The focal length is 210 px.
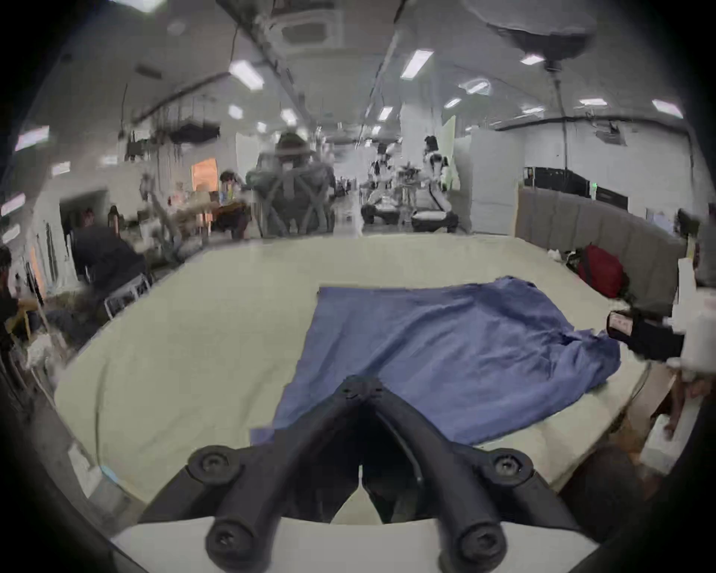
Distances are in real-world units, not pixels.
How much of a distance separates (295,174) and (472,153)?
284.3cm

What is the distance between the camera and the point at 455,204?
134.04 inches

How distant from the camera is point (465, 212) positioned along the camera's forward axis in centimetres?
306.4

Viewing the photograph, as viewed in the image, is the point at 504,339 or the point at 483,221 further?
the point at 483,221

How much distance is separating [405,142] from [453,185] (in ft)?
9.163

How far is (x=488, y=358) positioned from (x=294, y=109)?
26.432 ft

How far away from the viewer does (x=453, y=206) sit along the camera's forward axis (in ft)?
11.421

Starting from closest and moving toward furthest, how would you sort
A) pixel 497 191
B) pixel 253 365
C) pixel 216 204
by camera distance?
pixel 253 365 < pixel 216 204 < pixel 497 191

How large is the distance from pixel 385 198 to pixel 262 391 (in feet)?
13.599

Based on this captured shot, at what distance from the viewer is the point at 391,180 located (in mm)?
3476

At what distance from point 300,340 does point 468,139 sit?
11.881 ft

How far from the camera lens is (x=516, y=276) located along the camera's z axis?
60.9cm

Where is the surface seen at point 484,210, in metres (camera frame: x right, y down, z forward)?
(1.979, -1.205, 2.835)

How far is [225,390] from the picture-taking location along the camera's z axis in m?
0.264

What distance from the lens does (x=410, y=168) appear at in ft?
8.567

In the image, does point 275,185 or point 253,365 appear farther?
point 275,185

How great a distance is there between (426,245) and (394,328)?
2.104 feet

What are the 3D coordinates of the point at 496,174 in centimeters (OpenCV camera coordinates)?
(213.6, -174.0, 252.7)

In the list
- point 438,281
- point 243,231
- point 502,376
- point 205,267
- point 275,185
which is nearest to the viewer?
point 502,376

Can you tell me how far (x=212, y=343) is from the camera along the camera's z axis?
0.359 m

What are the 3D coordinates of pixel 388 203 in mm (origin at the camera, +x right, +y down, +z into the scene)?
(573, -1598, 3855)

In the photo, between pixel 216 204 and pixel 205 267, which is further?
pixel 216 204

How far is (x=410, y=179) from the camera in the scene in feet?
10.245
